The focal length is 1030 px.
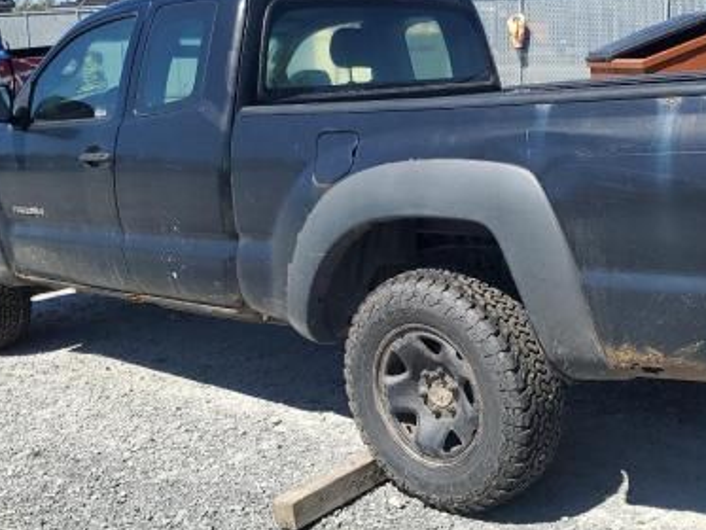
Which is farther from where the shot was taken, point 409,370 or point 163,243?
point 163,243

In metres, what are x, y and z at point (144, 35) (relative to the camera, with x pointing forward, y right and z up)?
(4.71, -0.94, 1.04)

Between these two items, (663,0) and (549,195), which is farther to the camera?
(663,0)

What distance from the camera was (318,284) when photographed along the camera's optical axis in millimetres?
3825

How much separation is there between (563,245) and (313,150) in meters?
1.09

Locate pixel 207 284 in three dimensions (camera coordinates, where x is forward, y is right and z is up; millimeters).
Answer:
(4326, -602, -82)

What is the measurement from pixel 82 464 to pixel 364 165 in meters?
1.83

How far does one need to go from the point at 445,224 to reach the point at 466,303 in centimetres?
30

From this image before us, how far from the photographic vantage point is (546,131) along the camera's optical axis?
3.08m

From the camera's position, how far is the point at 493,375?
10.9 feet

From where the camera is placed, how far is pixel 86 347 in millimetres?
6131

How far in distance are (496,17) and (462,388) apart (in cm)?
1342

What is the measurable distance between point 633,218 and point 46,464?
274cm

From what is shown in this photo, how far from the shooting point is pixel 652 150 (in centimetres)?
284

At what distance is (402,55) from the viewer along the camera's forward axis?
483cm

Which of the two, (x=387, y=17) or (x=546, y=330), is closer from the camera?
(x=546, y=330)

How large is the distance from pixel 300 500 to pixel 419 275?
0.89 m

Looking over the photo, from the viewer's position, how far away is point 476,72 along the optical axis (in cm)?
521

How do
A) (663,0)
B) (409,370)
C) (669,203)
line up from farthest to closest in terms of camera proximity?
(663,0) → (409,370) → (669,203)

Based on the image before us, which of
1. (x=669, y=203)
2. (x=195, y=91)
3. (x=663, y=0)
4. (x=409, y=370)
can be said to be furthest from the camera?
(x=663, y=0)

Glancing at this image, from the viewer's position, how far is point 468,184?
3.27 meters

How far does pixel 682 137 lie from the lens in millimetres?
2783

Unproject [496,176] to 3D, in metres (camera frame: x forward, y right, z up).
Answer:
(3.21, 0.45, 0.28)
